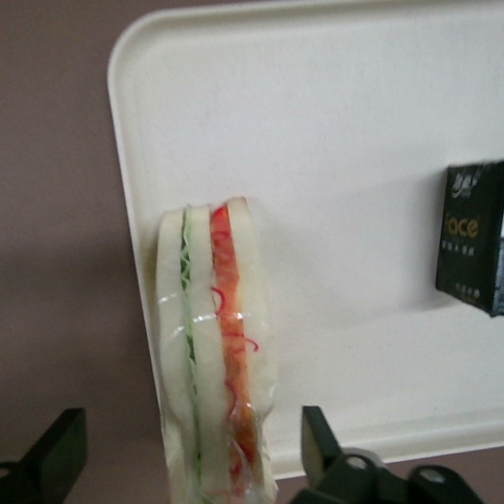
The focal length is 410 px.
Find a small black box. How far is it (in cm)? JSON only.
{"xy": [496, 236], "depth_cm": 19.1}
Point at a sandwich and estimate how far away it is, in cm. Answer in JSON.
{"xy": [213, 347], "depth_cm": 16.8}
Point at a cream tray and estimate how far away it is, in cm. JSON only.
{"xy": [353, 135], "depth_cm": 22.9}
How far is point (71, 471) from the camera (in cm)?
13.2
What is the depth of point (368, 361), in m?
0.25
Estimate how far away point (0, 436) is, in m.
0.25
